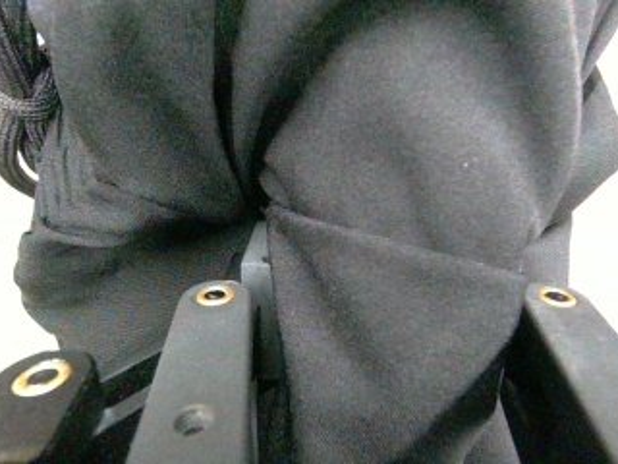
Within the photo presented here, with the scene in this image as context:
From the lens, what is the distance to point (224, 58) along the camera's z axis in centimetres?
8.0

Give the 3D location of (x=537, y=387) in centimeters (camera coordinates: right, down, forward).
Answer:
(3.7, 2.5, 6.5)

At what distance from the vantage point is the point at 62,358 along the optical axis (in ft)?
0.208

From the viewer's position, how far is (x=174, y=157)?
0.308 feet

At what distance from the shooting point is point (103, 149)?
0.094 m

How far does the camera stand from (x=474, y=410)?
7.2cm

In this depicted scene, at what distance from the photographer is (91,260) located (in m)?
0.114

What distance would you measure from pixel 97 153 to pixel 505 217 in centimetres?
8.5

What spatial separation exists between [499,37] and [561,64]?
12 mm

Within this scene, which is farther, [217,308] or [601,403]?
[217,308]

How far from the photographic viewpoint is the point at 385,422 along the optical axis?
0.071 m

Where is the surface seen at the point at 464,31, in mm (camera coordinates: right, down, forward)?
(26, -33, 68)

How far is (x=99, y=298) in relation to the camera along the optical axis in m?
0.121

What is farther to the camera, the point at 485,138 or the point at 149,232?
the point at 149,232

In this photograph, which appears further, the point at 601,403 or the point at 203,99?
the point at 203,99
